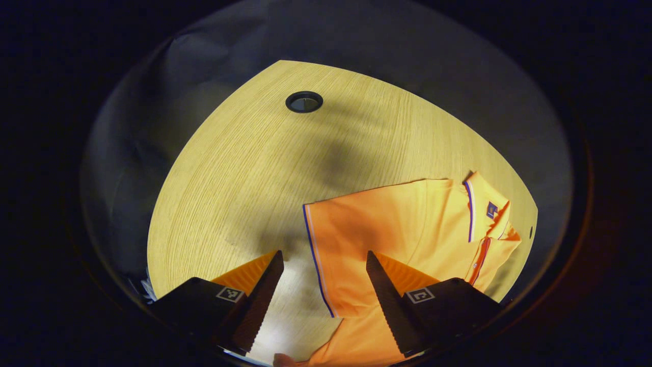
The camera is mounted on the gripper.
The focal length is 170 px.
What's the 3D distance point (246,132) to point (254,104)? 6.4 centimetres
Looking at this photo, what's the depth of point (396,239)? 16.5 centimetres
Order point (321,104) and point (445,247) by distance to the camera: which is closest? Point (445,247)
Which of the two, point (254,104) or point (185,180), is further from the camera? Point (254,104)
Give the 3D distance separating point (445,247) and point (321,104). 28.6 centimetres
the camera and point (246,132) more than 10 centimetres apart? Yes
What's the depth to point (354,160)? 18.8 centimetres
